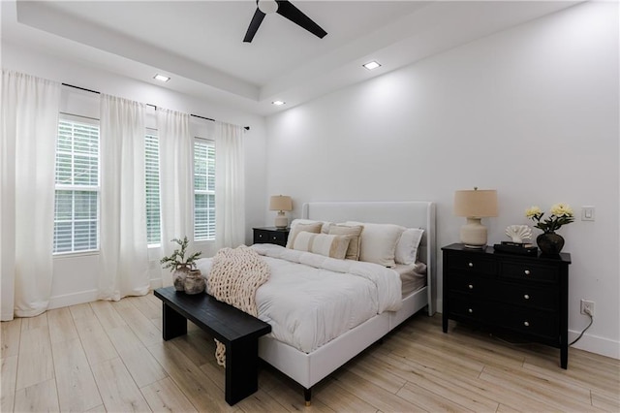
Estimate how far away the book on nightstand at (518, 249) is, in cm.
238.3
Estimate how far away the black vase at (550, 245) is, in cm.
226.2
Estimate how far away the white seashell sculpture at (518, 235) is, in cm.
248.0
